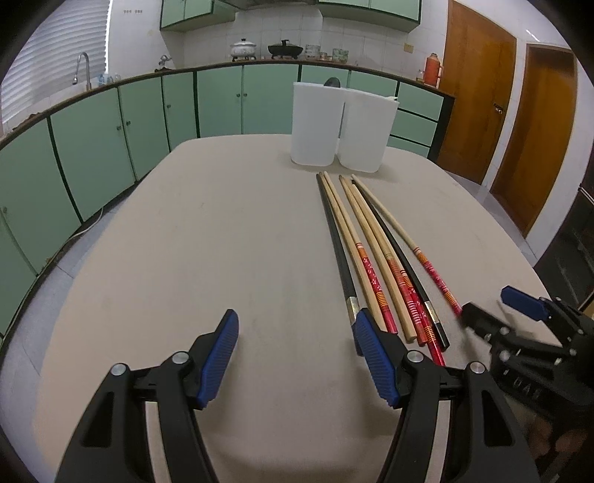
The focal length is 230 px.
Which is farther out, the beige table at x=208, y=237 or the spot at pixel x=230, y=169? spot at pixel x=230, y=169
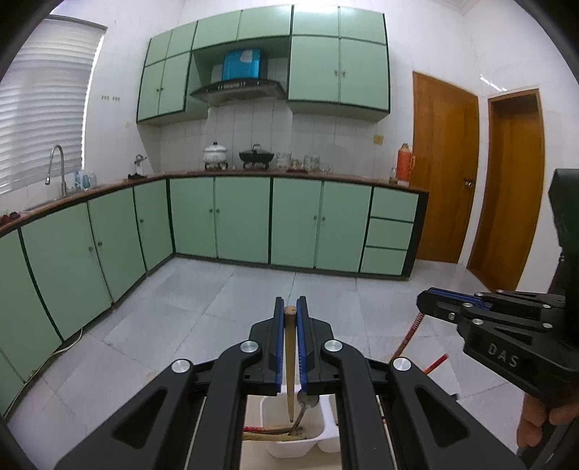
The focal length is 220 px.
Which is farther out, the spot at pixel x=176, y=192 or the metal spoon at x=306, y=407? spot at pixel x=176, y=192
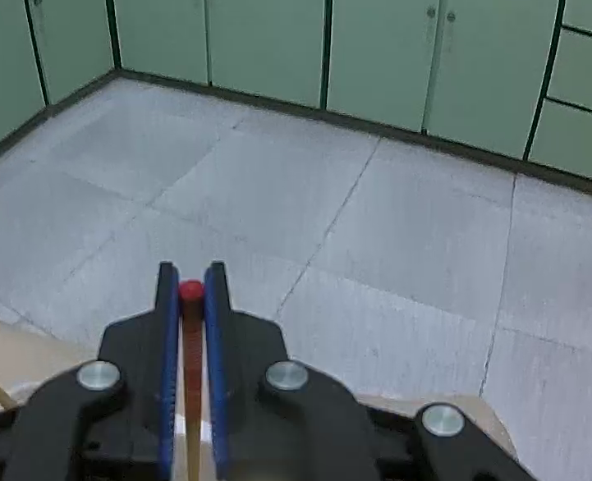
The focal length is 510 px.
Which is farther out, the spot at pixel x=84, y=440 or the spot at pixel x=501, y=143? spot at pixel x=501, y=143
